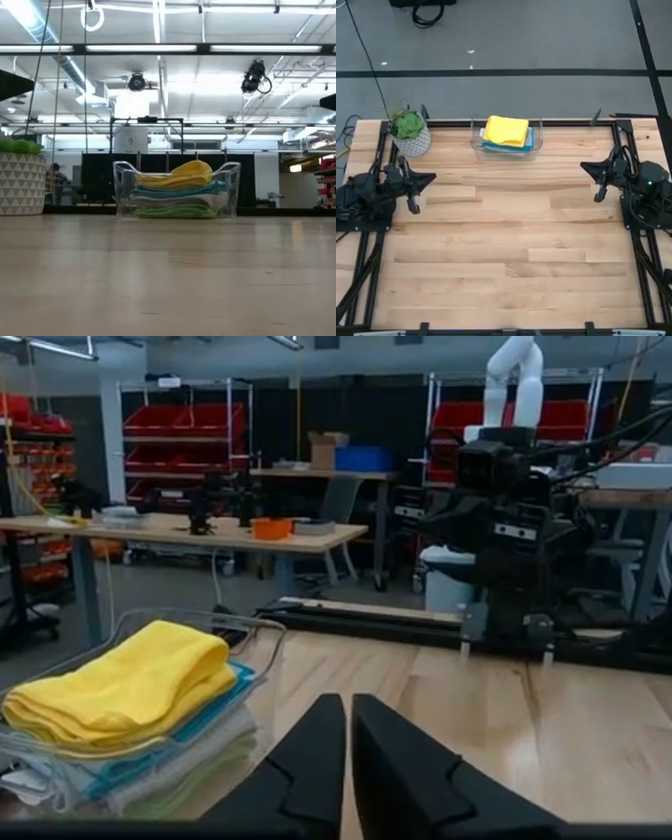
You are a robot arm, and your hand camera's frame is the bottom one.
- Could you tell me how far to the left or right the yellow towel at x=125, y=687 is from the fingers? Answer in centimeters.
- 15.1 cm to the left.
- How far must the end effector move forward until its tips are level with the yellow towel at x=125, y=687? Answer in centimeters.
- Around 26.5 cm forward.
